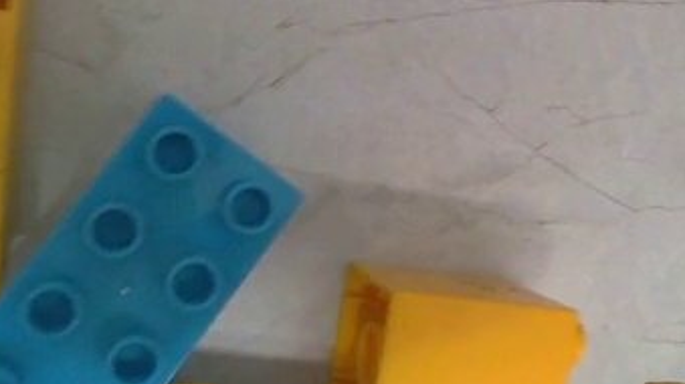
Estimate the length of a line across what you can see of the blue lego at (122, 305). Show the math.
True size ~ 3.0 cm
Endpoints: (45, 243), (185, 356)
Size in the image = sqrt((185 - 45)**2 + (356 - 243)**2) = 180 px
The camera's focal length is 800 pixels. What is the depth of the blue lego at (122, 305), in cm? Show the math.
Depth = focal length * true size / size in the image = 800 * 3.0 / 180 = 13.3 cm
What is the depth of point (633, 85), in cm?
19.2
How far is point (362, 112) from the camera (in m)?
0.169
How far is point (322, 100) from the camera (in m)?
0.166
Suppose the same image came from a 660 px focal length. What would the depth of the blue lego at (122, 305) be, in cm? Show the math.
Depth = focal length * true size / size in the image = 660 * 3.0 / 180 = 11.0 cm
